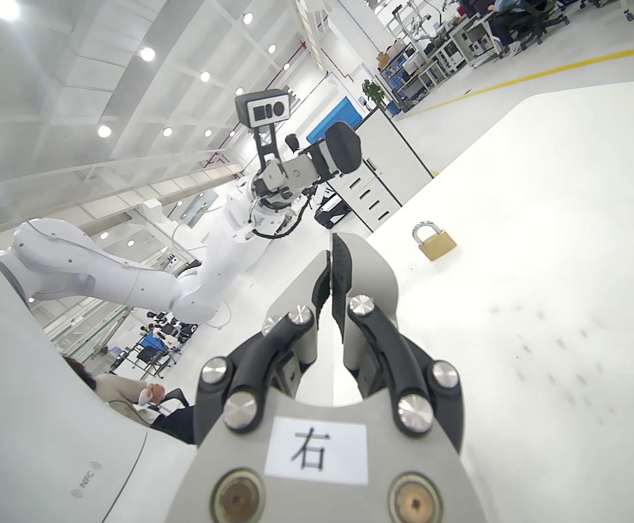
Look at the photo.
Let me know the depth of the surface at [574, 241]. Round it.
Answer: The depth of the surface at [574, 241] is 9 inches.
Am I right that the surface at [452, 252] is closer to the camera than the surface at [572, 294], or not? Return a boolean.
Answer: False
From where this photo was taken, how far away is the surface at [103, 443]? Round it.
Answer: The surface at [103, 443] appears at a camera distance of 11 inches.
Not the pixel distance, the real one: how far is the surface at [574, 241] from the surface at [452, 252]? Round it.
Answer: Straight-line distance, the surface at [574, 241] to the surface at [452, 252]: 6 inches.
What's the range from the camera to the surface at [405, 322]? Round it.
Answer: The distance from the camera to the surface at [405, 322] is 13 inches.
